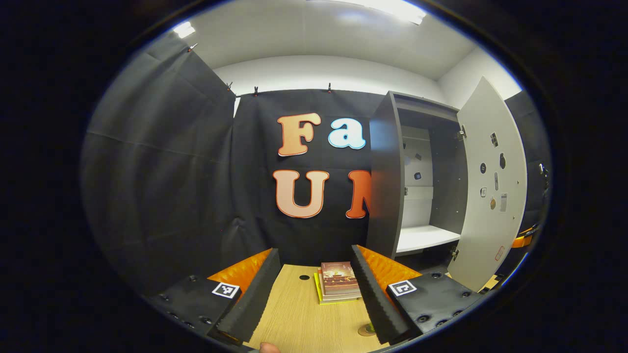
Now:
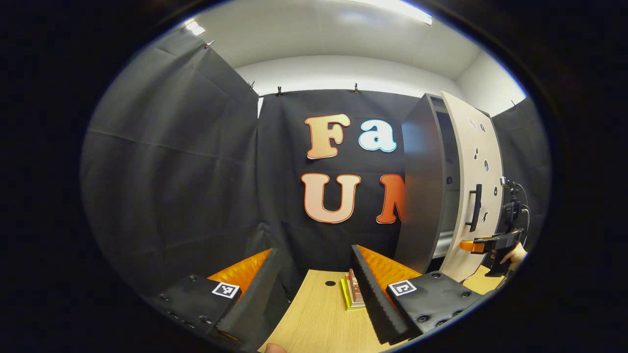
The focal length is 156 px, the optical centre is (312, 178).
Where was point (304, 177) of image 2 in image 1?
[275, 174]
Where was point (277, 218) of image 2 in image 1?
[251, 213]
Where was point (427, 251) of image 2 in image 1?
[391, 245]
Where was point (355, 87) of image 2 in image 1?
[329, 87]
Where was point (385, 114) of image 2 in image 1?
[356, 112]
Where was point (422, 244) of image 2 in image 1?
[387, 238]
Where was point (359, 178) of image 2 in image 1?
[328, 174]
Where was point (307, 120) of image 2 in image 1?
[279, 119]
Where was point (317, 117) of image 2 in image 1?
[289, 116]
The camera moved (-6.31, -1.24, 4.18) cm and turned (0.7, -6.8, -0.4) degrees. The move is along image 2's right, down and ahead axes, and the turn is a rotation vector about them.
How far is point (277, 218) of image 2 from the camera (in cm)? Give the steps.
In image 1: (251, 213)
Lens distortion: too large to triangulate
Estimated depth ≈ 89.3 cm
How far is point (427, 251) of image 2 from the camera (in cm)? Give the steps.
In image 1: (391, 245)
Lens distortion: too large to triangulate
Estimated depth ≈ 36.2 cm
